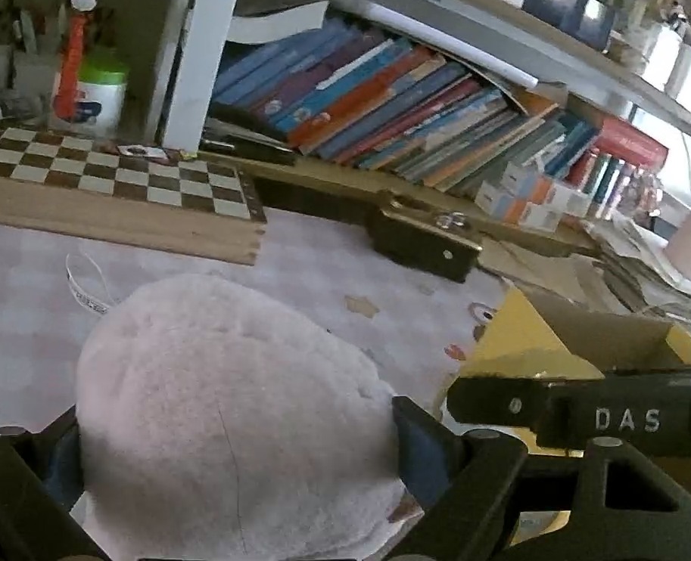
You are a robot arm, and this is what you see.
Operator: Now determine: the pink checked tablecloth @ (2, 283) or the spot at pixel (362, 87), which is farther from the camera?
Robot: Between the spot at pixel (362, 87) and the pink checked tablecloth @ (2, 283), the one that lies farther from the camera is the spot at pixel (362, 87).
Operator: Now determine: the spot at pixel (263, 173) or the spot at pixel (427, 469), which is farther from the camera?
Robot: Between the spot at pixel (427, 469) and the spot at pixel (263, 173), the one that lies farther from the camera is the spot at pixel (263, 173).
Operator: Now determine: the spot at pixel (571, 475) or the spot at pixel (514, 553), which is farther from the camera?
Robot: Between the spot at pixel (514, 553) and the spot at pixel (571, 475), the one that lies farther from the camera is the spot at pixel (571, 475).
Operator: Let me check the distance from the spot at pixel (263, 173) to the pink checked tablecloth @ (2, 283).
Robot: The vector from the spot at pixel (263, 173) to the pink checked tablecloth @ (2, 283) has a length of 35.5 cm.
